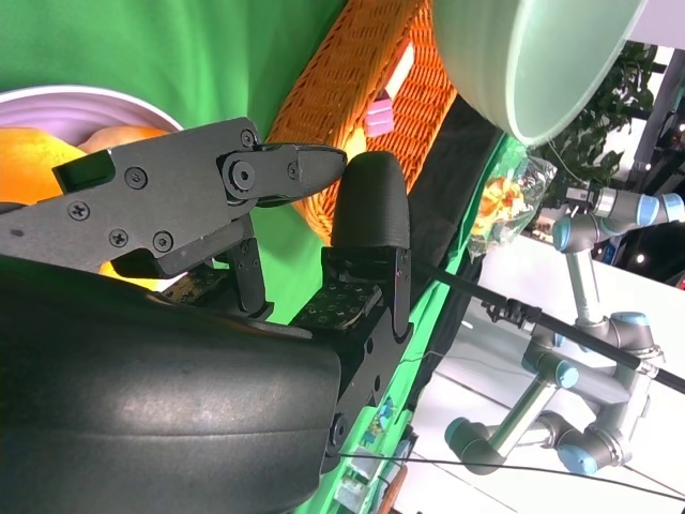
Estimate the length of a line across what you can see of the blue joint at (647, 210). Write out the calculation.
Real size: about 7.0 cm
Edge pixels: (645, 225), (649, 196)
Size in pixels = sqrt((649 - 645)^2 + (225 - 196)^2) = 29 px
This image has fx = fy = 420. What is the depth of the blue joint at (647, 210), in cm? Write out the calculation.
Depth = focal length * real size / size in pixels = 420 * 7.0 / 29 = 101.4 cm
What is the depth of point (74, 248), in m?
0.089
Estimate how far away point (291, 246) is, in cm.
44.9
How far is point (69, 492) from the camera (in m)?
0.057
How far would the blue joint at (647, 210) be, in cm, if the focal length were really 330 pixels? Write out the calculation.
Depth = focal length * real size / size in pixels = 330 * 7.0 / 29 = 79.7 cm
